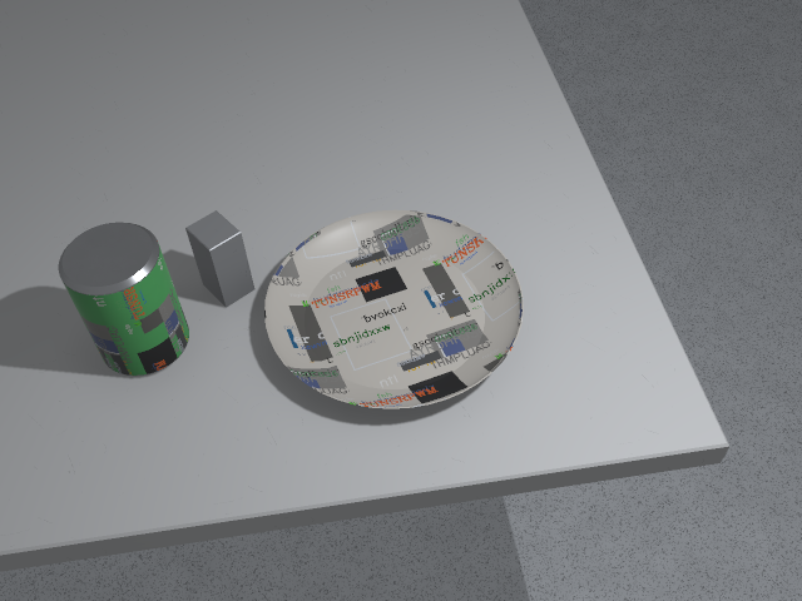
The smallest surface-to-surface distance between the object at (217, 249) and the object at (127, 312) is 3.5 cm.
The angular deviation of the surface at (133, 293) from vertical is 1 degree.
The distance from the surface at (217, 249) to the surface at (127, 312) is 9.4 cm.
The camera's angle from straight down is 40 degrees.
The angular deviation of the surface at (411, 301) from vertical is 90 degrees.
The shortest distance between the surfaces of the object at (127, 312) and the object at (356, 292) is 6.6 cm.
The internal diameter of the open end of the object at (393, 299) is 21.4 cm.
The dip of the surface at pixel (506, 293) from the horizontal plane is 34 degrees.
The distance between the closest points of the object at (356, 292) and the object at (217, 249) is 2.1 cm.
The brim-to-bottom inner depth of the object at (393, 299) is 2.0 cm.
